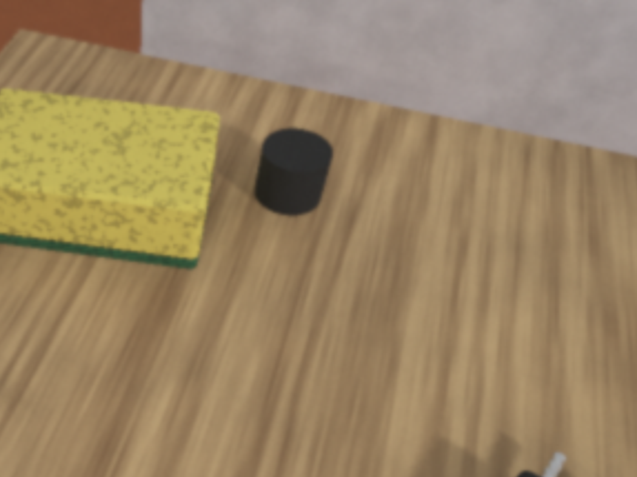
spatial distance the sponge @ (92, 178) to the cap @ (291, 171): 9 centimeters
lens-to-pixel (471, 389) distance: 31 centimeters
camera depth of the sponge @ (92, 178): 30 centimeters
camera-to-cap @ (291, 171) distance: 35 centimeters
sensor-to-pixel (274, 222) distance: 36 centimeters
pixel (29, 103) camera distance: 33 centimeters
